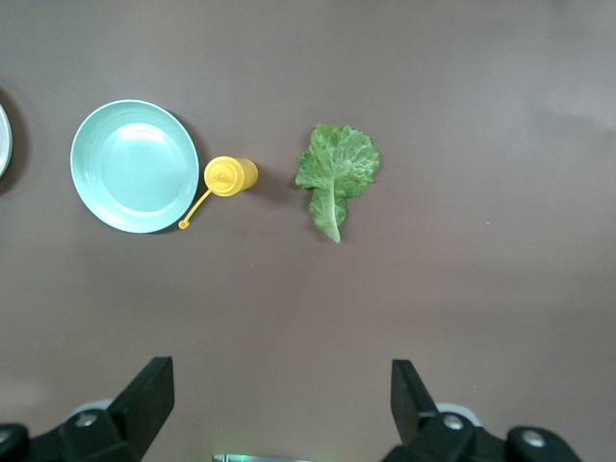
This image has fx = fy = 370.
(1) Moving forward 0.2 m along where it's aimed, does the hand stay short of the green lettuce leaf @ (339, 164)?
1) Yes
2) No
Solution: 1
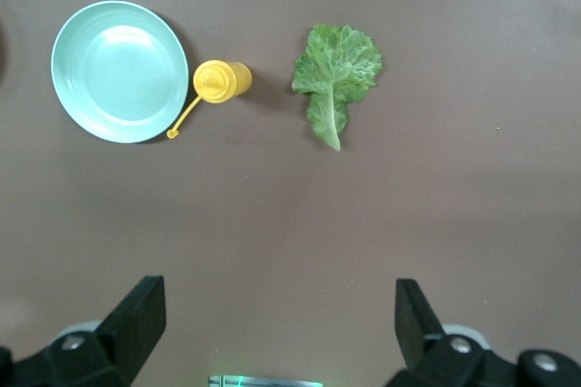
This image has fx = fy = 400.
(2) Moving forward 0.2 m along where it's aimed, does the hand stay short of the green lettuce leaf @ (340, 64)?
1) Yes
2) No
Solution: 1
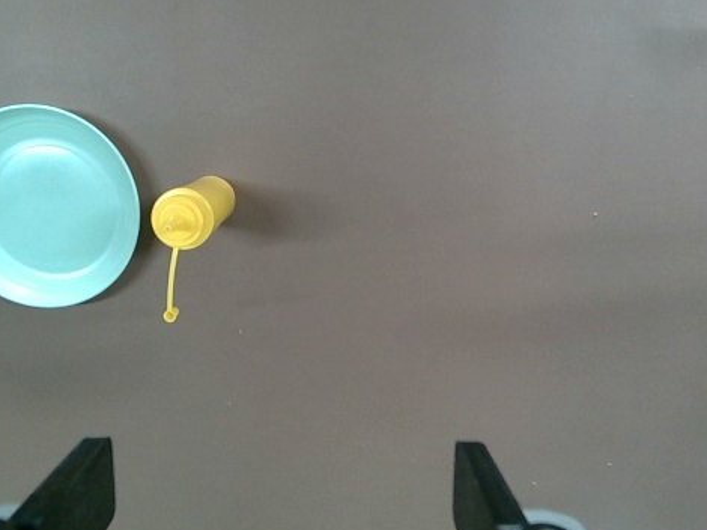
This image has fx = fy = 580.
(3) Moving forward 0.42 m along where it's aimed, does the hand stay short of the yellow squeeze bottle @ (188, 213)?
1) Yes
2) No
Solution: 2
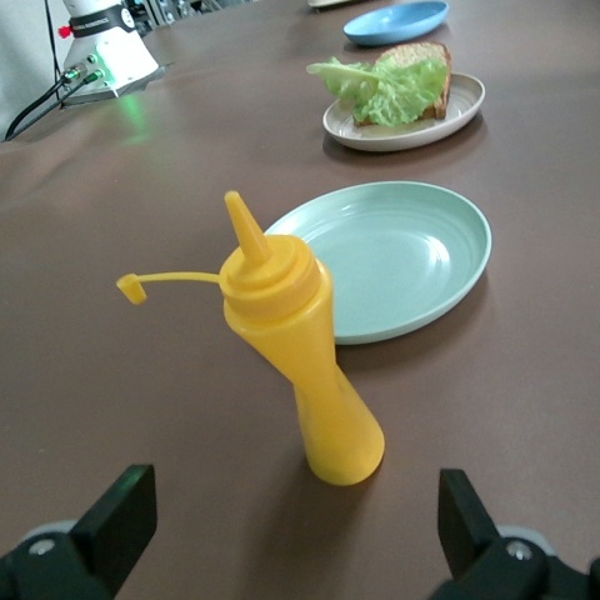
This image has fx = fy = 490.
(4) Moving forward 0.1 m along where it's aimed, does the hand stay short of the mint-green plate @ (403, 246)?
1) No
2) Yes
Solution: 2
